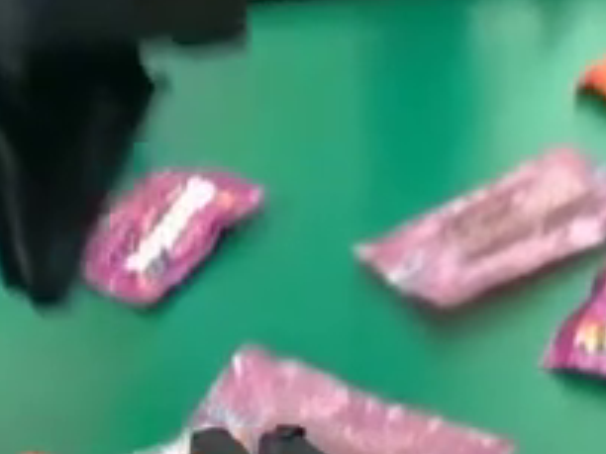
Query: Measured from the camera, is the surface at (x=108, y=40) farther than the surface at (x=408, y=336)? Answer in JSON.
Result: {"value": false}
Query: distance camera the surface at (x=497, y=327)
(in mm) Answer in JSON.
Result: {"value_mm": 368}
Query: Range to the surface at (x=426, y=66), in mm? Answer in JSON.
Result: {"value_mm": 528}
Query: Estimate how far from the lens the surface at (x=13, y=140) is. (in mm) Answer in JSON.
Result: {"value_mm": 261}
